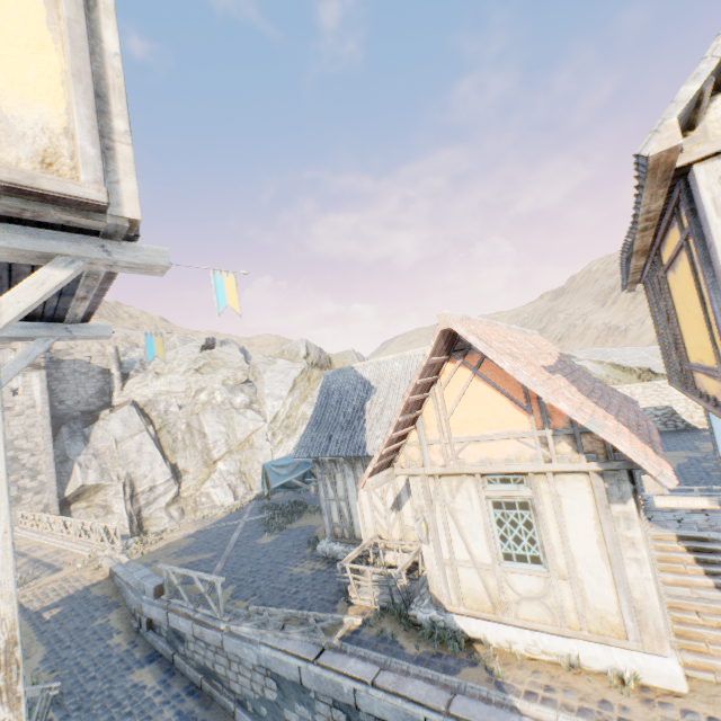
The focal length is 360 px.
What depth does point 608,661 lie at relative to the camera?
19.4ft

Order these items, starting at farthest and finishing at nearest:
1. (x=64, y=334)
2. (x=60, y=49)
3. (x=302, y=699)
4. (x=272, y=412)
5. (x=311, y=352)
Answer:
(x=311, y=352) > (x=272, y=412) > (x=302, y=699) > (x=64, y=334) > (x=60, y=49)

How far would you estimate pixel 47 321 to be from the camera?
4895mm

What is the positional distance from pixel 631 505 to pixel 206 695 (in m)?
11.1

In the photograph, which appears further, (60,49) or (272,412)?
(272,412)

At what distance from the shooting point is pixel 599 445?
5879mm

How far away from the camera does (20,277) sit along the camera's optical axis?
3.56m

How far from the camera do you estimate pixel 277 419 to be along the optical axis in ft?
112

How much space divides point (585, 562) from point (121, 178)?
8.32 m

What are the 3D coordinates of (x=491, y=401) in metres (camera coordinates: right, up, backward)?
(2.50, -0.78, -6.86)

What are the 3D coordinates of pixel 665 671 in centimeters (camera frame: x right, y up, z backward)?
(465, -475, -550)

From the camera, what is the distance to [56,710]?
358 inches

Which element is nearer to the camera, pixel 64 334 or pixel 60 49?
pixel 60 49

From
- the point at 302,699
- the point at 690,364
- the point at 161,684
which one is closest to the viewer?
the point at 690,364

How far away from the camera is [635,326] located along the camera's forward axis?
70.7 meters

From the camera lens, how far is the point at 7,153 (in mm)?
2416

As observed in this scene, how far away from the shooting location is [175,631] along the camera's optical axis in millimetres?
10477

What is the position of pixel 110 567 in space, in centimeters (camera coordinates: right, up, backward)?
(-1019, -844, -1472)

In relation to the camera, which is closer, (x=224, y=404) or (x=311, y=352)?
(x=224, y=404)

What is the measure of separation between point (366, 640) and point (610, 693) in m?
4.42

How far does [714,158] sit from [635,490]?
16.0 feet

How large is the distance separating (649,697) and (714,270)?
6223 millimetres

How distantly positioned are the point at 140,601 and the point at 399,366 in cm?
1135
